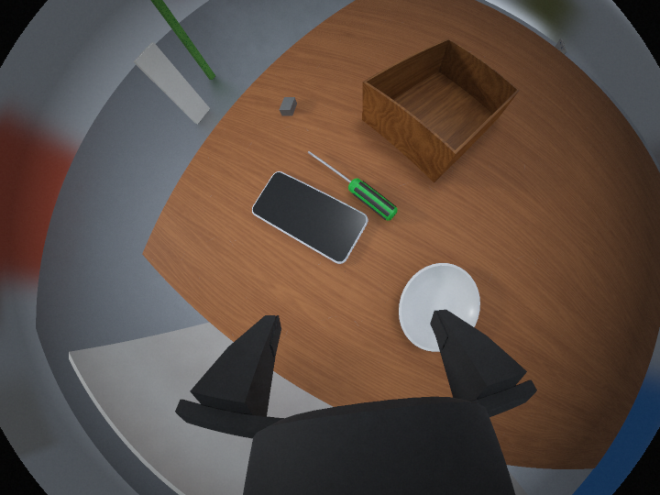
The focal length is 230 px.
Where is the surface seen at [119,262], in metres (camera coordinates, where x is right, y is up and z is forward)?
(-1.816, -0.131, 1.437)

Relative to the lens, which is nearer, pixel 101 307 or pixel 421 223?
pixel 421 223

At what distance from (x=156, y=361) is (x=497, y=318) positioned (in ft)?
2.184

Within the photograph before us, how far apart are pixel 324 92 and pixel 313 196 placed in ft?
0.647

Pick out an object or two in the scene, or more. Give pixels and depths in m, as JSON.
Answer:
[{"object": "block", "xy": [288, 106], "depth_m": 0.316}, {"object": "bin", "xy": [438, 101], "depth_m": 0.305}, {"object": "phone", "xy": [311, 216], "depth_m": 0.295}, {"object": "bowl", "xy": [436, 294], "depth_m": 0.268}, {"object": "screwdriver", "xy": [367, 195], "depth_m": 0.278}]

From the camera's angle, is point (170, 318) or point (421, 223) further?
point (170, 318)

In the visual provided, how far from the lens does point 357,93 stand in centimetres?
32.4

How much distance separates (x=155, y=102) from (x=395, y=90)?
9.077ft

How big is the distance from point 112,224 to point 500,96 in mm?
2639

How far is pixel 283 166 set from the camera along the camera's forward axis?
0.319 m

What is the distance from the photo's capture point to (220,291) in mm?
304

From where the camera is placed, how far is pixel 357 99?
32.3 cm

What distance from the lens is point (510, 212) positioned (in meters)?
0.273

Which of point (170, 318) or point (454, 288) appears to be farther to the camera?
point (170, 318)

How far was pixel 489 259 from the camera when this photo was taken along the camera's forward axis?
0.269m

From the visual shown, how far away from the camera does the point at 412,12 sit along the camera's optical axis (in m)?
0.354

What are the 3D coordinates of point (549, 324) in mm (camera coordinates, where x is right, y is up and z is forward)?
(349, -122, 240)

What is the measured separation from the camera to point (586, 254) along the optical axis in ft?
0.792
